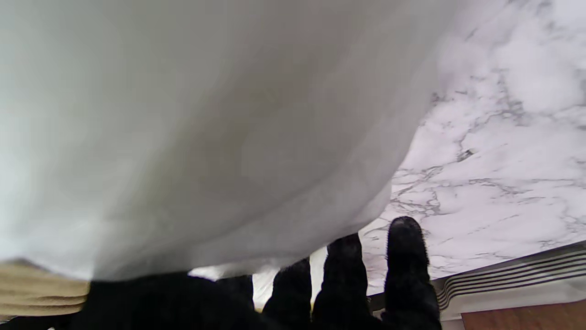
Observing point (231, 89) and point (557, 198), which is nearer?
point (231, 89)

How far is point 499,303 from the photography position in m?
0.374

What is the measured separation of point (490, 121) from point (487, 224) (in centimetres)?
16.8

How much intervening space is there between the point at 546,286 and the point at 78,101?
1.757 ft

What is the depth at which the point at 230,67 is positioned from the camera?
0.094 meters

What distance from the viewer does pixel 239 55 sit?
0.303 ft

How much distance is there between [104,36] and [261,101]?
58mm

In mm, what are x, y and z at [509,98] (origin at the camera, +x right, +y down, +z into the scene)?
(134, -46, 149)

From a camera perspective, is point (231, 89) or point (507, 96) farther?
point (507, 96)

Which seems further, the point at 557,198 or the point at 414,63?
the point at 557,198

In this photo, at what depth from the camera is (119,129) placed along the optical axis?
0.317 feet

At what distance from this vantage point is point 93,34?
0.277 ft

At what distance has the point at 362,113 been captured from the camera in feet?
0.385

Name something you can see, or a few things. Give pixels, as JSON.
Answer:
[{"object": "pillow", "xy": [205, 137]}]

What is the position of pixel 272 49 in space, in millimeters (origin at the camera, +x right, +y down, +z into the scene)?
(-6, -47, 93)

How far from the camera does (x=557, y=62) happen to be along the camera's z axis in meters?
0.131

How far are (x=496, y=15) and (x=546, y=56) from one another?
0.043 metres

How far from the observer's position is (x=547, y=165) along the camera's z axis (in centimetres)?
19.6
